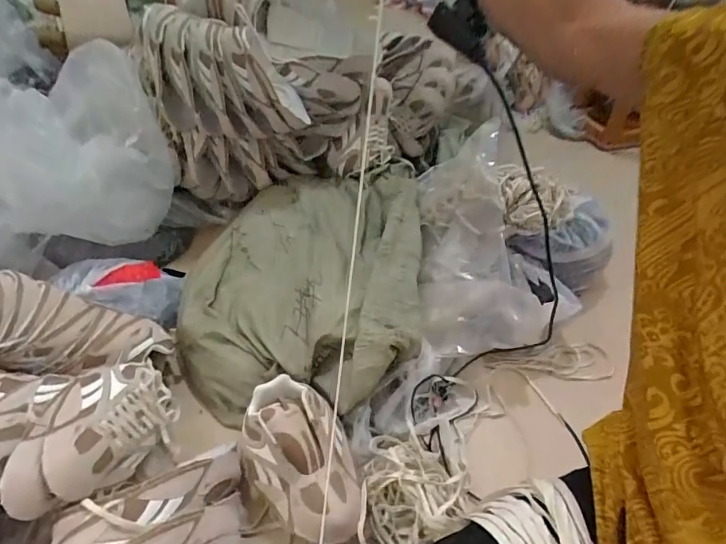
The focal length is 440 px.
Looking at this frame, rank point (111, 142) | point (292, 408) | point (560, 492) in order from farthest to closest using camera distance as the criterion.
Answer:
1. point (111, 142)
2. point (292, 408)
3. point (560, 492)

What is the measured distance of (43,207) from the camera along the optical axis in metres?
0.90

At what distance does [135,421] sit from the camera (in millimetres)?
655

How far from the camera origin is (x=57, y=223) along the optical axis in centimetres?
91.7

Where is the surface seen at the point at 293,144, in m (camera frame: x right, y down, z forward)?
(-0.162, -0.298, 1.033)

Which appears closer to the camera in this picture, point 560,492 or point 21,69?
point 560,492

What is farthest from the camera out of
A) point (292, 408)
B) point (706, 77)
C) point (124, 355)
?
point (124, 355)

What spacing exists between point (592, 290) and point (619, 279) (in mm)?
69

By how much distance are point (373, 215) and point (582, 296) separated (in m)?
0.51

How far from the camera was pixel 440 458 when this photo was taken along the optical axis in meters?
0.73

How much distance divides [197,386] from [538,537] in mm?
631

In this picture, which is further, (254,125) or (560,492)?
(254,125)

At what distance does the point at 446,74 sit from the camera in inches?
53.44

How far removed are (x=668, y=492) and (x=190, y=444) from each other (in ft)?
2.39

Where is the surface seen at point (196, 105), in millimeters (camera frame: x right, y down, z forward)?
(-346, -349, 926)

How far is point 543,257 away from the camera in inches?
35.29

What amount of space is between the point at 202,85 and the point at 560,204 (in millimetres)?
768

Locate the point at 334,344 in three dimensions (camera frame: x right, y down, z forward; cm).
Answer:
(-5.0, 12.6, 77.3)

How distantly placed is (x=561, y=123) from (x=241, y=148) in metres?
1.20

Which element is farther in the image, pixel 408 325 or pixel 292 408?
pixel 408 325

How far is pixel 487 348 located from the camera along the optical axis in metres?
0.80

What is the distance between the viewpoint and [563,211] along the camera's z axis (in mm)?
918

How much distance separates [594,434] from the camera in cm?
37.6
